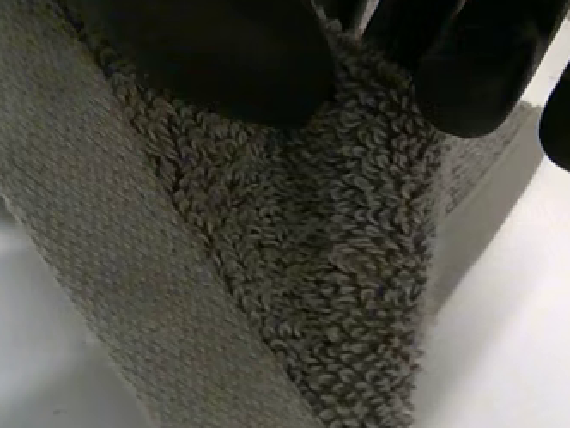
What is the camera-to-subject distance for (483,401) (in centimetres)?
19.2

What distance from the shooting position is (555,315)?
234mm

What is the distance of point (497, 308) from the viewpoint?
22.2cm

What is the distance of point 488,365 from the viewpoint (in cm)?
20.3

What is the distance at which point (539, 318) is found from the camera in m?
0.229

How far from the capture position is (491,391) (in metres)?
0.196

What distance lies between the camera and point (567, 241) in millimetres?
277
